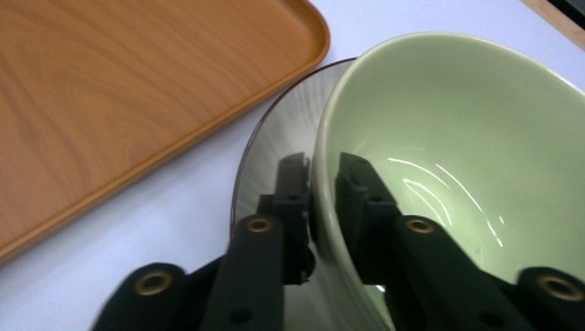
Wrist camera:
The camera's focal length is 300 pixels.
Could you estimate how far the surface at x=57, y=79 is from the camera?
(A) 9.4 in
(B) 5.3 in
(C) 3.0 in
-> B
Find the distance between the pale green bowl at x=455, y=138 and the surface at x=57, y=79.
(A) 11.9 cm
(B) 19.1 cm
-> B
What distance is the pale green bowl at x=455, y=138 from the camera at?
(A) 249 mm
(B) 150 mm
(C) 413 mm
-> B
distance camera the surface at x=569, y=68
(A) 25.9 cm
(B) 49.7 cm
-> A
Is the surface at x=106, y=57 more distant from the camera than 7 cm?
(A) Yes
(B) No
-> A
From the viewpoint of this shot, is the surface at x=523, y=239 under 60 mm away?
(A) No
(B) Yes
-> A
